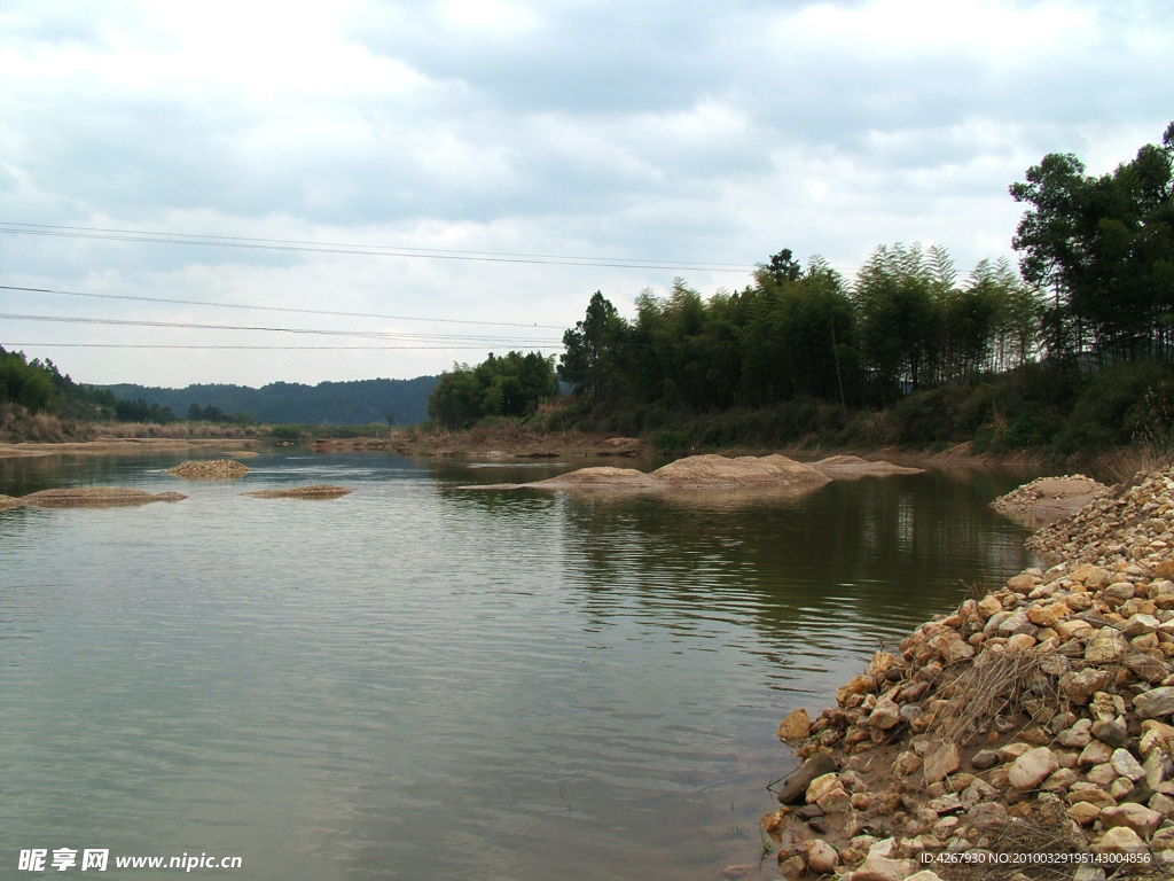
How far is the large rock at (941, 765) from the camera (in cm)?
454.3
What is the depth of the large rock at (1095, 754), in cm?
403.7
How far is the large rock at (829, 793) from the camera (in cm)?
484.0
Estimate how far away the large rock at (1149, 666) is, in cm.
441.8
